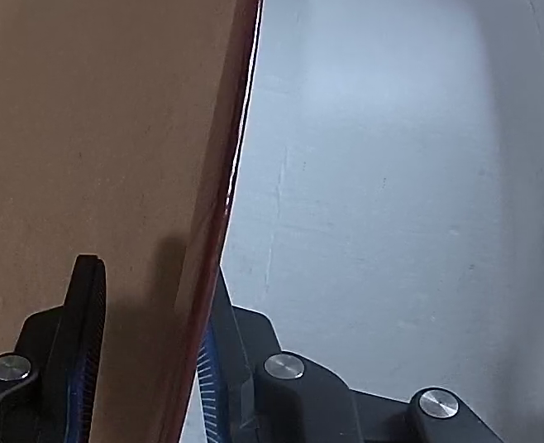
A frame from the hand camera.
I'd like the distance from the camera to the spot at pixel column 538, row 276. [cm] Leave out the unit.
20.9
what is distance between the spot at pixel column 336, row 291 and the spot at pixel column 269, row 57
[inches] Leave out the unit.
4.2
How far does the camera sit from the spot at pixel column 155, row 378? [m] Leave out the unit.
0.165
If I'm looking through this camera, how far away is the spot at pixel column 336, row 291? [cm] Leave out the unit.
18.9
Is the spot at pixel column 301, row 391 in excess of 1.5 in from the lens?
Yes
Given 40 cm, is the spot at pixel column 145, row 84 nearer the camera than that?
Yes
